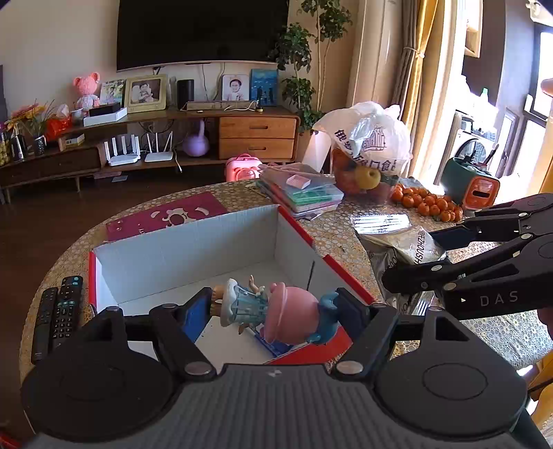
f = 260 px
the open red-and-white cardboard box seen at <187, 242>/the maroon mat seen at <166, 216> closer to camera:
The open red-and-white cardboard box.
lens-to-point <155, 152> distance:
1.7 metres.
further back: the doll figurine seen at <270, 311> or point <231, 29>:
Point <231, 29>.
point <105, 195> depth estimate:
1.5 metres.
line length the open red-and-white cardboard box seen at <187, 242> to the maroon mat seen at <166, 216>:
0.2 metres.
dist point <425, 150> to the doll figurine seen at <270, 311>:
1.9 metres.
